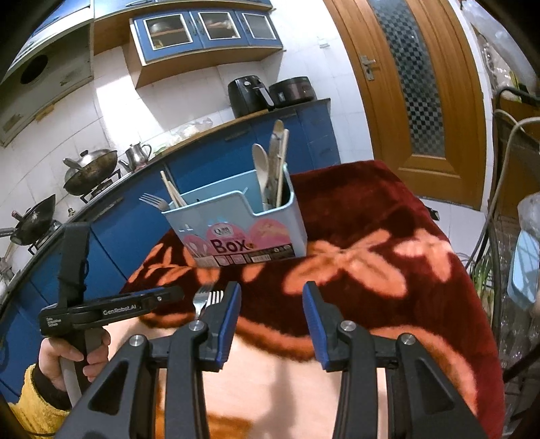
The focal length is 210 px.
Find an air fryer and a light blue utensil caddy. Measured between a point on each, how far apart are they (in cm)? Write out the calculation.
Air fryer: pixel (248, 93), depth ≈ 105.6 cm
Light blue utensil caddy: pixel (229, 202), depth ≈ 24.1 cm
Gap in the image plane ≈ 83.1 cm
Depth gap = 105.6 − 24.1 = 81.5 cm
Straight-line distance = √(gap in the image plane² + depth gap²) = √(83.1² + 81.5²) = 116.4 cm
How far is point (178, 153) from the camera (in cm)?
72.3
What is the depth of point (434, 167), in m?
1.013
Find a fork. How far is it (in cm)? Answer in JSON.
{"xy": [158, 205], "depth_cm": 28.3}
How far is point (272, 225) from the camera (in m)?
0.254
